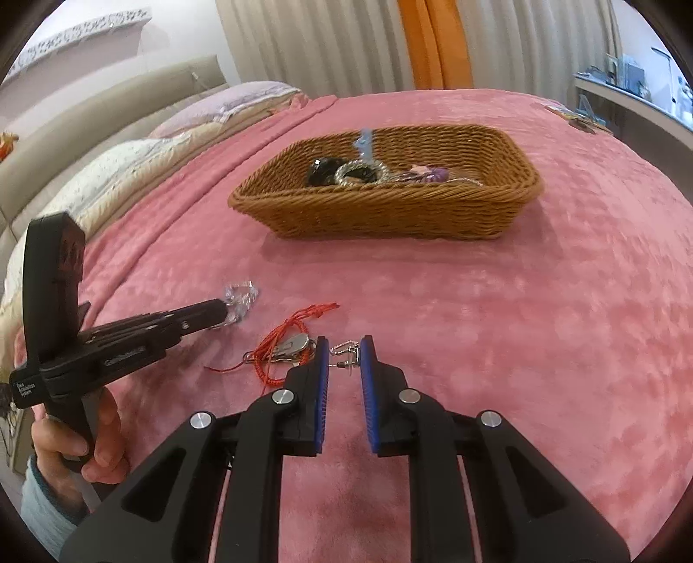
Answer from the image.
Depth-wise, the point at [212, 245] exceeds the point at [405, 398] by 23.3 centimetres.
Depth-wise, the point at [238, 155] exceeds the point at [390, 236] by 36.7 centimetres.
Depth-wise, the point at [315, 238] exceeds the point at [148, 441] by 12.8 centimetres.
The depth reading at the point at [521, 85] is 117.5 centimetres.
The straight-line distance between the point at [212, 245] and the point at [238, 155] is 42.1 centimetres.
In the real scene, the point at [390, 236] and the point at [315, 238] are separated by 7.5 centimetres, point to point.
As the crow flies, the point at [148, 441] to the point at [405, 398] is 19.8 centimetres.
